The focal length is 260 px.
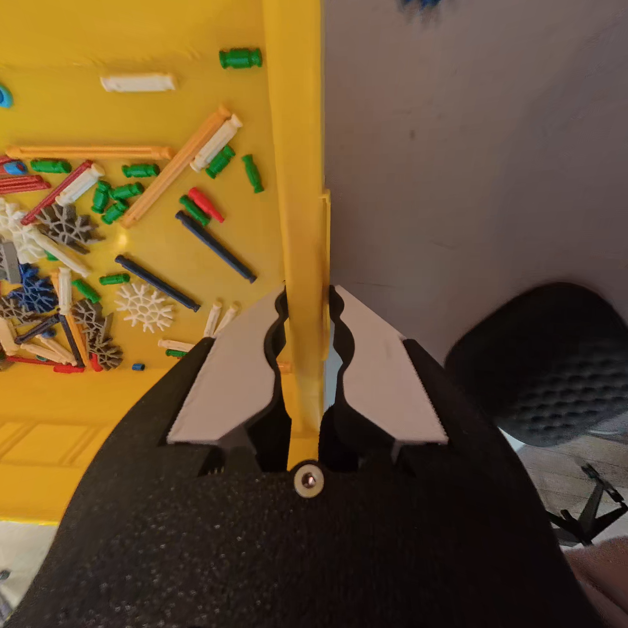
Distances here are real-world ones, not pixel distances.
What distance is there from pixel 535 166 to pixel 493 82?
55mm

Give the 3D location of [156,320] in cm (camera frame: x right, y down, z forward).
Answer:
(-11.9, 0.5, 19.9)

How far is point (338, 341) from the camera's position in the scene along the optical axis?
109 mm

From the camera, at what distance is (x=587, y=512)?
145.4cm

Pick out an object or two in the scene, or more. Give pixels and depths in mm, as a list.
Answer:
- black chair (543,367): 216 mm
- white connector (144,305): 194 mm
- dark rod (216,246): 167 mm

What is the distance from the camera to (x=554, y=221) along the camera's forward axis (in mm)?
175

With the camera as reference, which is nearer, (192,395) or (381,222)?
(192,395)

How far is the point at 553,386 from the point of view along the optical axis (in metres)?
0.226

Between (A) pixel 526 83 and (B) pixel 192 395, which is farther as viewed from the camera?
(A) pixel 526 83

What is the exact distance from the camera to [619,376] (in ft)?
0.720

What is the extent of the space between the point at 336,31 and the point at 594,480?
7.919ft

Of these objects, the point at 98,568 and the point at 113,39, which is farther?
the point at 113,39

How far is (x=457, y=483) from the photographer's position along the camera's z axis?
2.19 inches

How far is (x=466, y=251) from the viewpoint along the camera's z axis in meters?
0.185

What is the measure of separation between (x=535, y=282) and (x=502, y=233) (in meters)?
0.053

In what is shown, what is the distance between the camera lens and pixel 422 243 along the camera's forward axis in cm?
18.2

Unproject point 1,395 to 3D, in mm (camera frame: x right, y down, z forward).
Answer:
(-236, 62, 199)

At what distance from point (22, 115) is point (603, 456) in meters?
2.427
